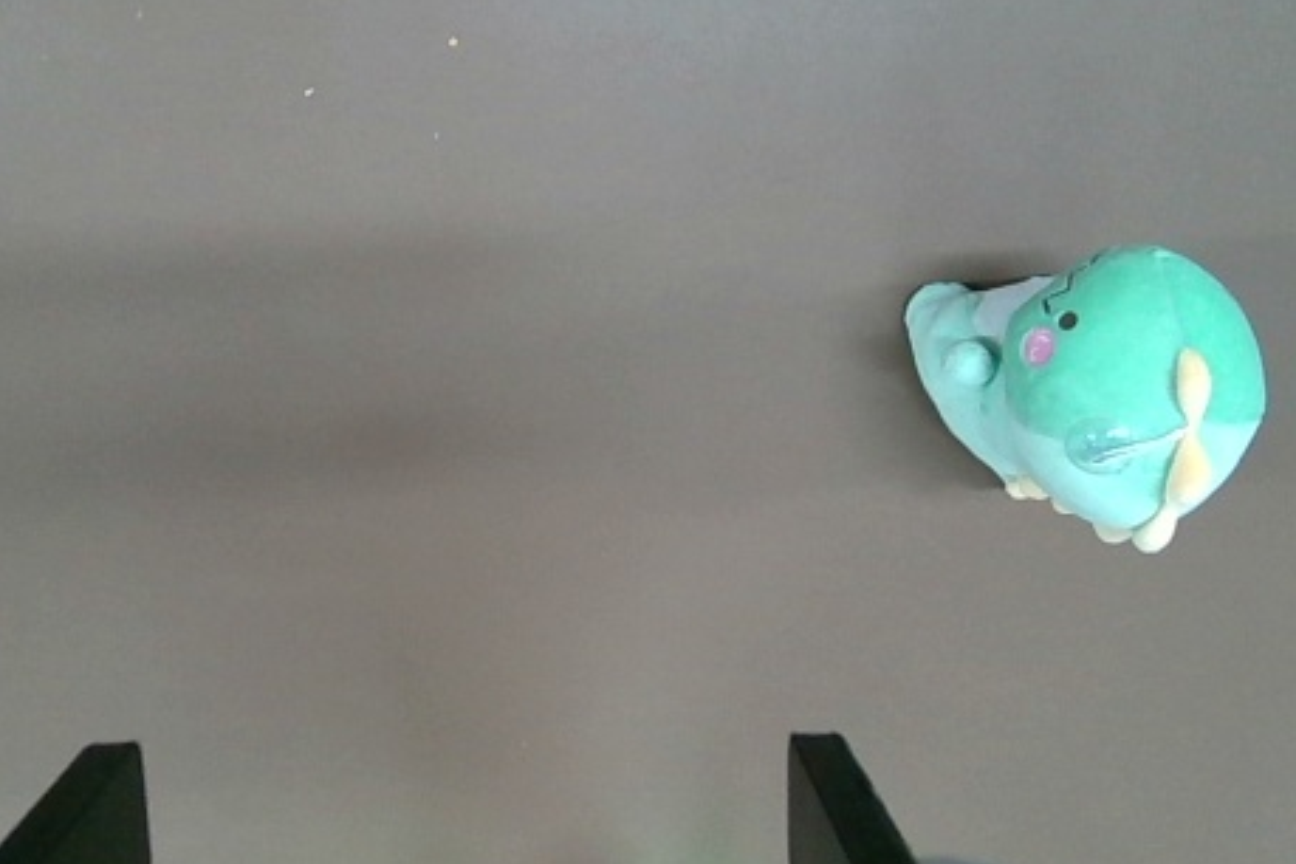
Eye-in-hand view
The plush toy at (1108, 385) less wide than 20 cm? yep
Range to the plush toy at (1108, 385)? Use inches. 17.7 in
